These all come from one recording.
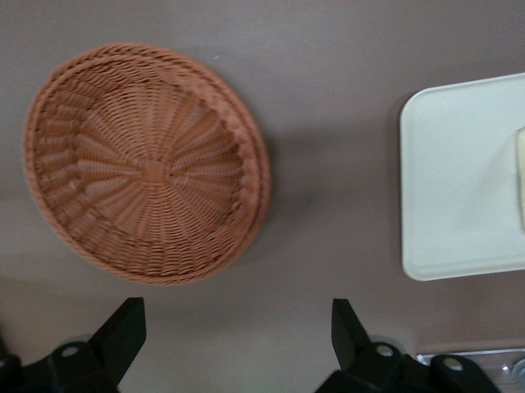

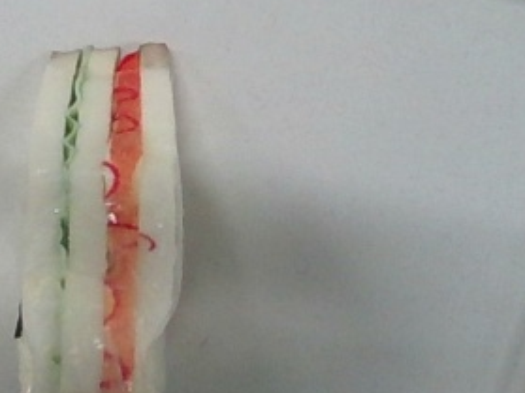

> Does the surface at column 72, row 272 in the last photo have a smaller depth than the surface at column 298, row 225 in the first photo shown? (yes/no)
Yes
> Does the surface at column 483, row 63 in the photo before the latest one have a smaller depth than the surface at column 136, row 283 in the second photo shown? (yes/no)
No
